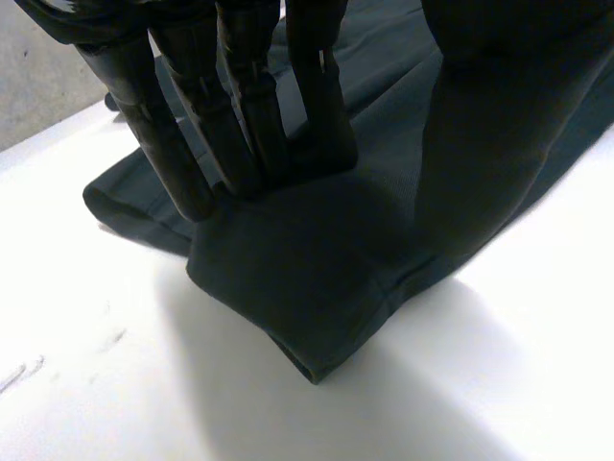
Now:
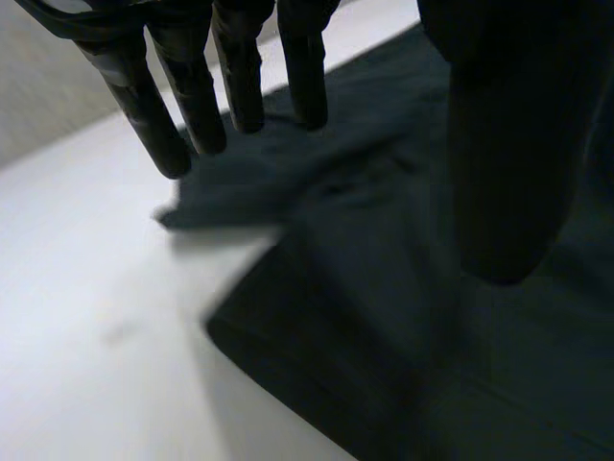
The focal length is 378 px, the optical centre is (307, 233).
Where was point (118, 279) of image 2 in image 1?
[40, 307]
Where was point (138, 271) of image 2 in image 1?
[68, 293]
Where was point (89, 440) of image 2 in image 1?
out of view
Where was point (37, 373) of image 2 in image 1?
out of view
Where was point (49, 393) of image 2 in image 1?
out of view
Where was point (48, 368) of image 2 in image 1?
out of view
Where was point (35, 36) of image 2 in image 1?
out of view
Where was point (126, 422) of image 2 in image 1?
out of view
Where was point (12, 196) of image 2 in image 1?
out of view
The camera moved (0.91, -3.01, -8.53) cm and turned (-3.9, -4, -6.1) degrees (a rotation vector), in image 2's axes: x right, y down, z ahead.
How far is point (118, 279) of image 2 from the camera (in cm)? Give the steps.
Same point in image 1: (40, 307)
Lens distortion: small
Corrected for the turn = (40, 307) rotated by (3.9, 4, 6.1) degrees = (75, 252)
Shift in x = 75 - 118 = -43 px
Pixels from centre = 75 - 307 = -232 px
Depth = (focal length * move right - pixels from centre * move ahead) / shift = (378 * 0.91 - (-232) * (-8.53)) / (-43) = (343.98 - 1978.96) / (-43) = -1634.98 / (-43) = 38.0 cm
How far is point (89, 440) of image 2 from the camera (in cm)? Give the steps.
Same point in image 1: out of view, so can't triangulate
Estimated depth: about 26.0 cm
